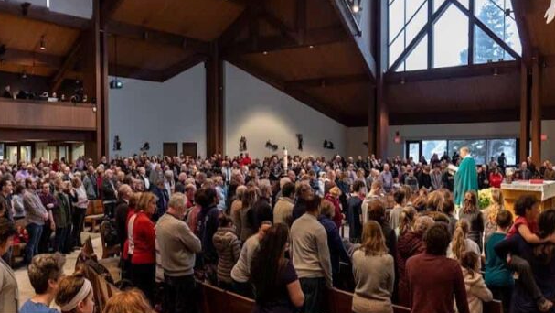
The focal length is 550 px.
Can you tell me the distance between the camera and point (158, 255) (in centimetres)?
437

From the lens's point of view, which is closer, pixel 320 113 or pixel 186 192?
pixel 186 192

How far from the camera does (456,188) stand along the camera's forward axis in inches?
362

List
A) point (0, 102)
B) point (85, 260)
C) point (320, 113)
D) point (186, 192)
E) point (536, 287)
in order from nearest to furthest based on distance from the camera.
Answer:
point (536, 287), point (85, 260), point (186, 192), point (0, 102), point (320, 113)

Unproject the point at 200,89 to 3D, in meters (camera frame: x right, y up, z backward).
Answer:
(-2.98, 2.60, -20.88)

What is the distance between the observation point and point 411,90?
786 inches

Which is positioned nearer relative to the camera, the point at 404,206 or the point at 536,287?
the point at 536,287

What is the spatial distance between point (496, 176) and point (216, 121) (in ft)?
37.0

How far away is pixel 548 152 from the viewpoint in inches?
761

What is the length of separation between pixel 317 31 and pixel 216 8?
3.58 m

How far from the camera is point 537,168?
16.0 m

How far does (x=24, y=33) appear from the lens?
49.2 feet

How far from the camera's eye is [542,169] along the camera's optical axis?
1592cm

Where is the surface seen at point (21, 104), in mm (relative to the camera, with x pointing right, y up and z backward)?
(-7158, 1437, -14649)

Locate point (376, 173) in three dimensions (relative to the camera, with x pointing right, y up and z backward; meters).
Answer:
(2.27, -0.38, -13.17)

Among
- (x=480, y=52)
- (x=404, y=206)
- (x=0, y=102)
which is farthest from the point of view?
(x=480, y=52)

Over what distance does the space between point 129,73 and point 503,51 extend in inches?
486

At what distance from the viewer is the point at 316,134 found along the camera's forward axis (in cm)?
2251

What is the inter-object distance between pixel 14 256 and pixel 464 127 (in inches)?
662

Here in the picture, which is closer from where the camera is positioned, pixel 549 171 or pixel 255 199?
pixel 255 199

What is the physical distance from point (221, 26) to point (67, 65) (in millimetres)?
5879

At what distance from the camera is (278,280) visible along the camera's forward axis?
9.29 feet

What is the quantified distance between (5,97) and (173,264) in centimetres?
1277
